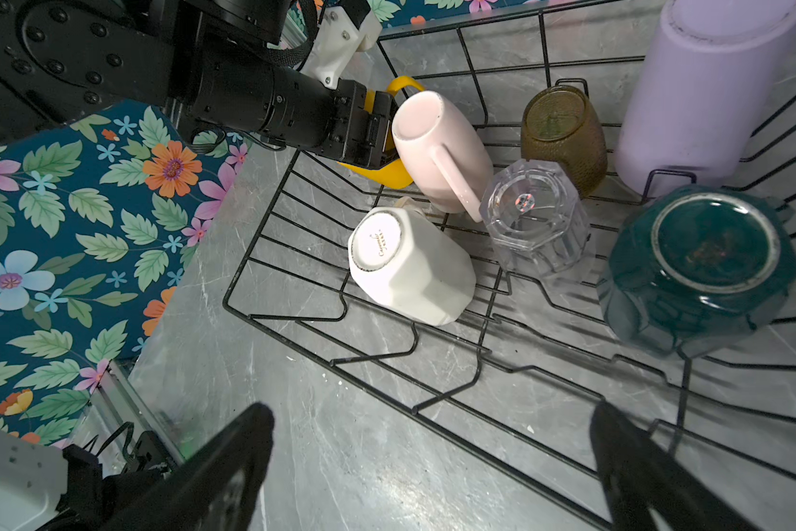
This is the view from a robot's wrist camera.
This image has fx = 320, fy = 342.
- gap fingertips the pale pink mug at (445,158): 213 millimeters
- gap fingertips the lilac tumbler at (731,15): 235 millimeters
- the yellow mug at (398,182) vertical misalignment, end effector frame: 33 millimeters down
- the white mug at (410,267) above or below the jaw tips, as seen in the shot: above
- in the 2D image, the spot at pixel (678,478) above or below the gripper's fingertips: below
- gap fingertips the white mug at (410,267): 140 millimeters
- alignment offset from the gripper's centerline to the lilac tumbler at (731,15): 160 millimeters to the right / 109 millimeters up
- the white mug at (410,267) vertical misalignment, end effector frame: 36 millimeters down
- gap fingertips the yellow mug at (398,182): 314 millimeters
